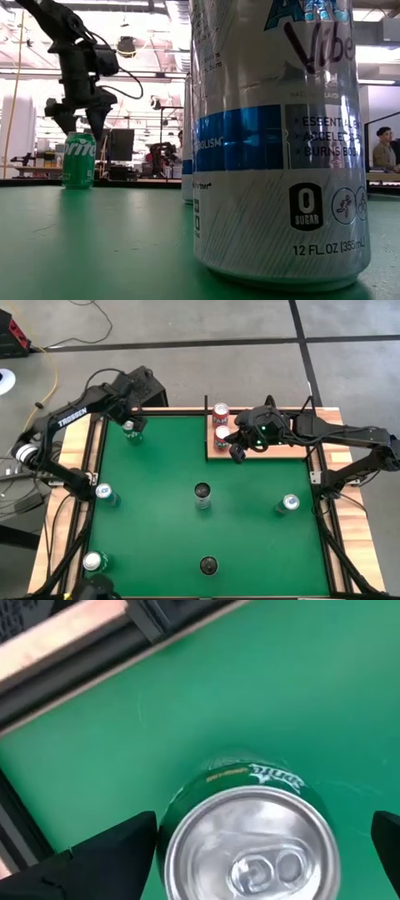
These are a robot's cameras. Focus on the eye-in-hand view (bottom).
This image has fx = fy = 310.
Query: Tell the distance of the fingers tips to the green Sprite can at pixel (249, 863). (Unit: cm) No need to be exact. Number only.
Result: 2
